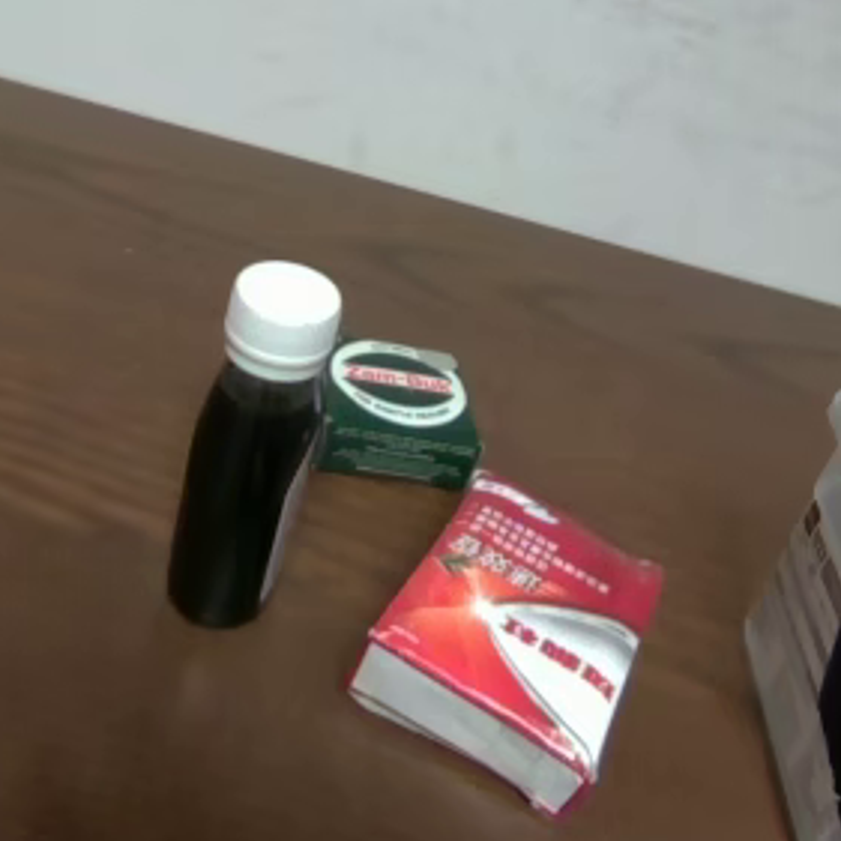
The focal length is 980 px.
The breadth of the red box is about 0.066 metres.
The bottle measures 0.034 metres across.
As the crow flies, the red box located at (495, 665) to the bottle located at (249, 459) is 0.089 metres.
